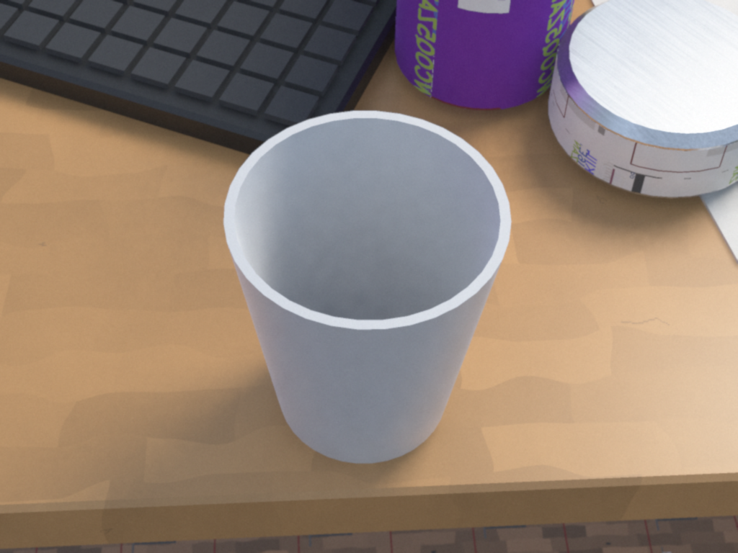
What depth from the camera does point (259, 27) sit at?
0.53m

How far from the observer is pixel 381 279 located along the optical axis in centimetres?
43.7

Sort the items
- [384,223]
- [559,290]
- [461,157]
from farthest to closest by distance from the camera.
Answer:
[559,290], [384,223], [461,157]

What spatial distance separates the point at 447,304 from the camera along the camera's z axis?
13.70 inches

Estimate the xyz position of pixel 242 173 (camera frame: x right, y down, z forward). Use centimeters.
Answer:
(-3.6, -3.0, 37.5)

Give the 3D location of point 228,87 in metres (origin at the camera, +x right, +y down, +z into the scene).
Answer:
(-0.055, -0.073, 0.504)

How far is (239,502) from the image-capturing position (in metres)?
0.41

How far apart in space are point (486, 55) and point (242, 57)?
9.9 cm

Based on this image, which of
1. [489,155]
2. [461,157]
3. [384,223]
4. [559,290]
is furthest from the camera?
[489,155]

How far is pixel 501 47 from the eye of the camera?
489 millimetres

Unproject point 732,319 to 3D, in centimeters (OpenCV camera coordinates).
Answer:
(12.9, 1.5, 46.1)

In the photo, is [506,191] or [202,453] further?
[506,191]

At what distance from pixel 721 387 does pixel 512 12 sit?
154 millimetres

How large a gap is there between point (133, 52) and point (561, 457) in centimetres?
23.3

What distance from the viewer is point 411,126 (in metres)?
0.39

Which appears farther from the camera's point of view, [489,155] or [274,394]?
[489,155]

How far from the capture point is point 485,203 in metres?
0.38

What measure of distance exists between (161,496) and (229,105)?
0.530ft

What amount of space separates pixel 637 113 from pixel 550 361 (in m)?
0.10

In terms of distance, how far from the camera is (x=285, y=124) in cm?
49.6

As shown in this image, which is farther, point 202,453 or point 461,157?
point 202,453

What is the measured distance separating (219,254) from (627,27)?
0.588 feet

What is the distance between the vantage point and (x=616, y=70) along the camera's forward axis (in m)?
0.49
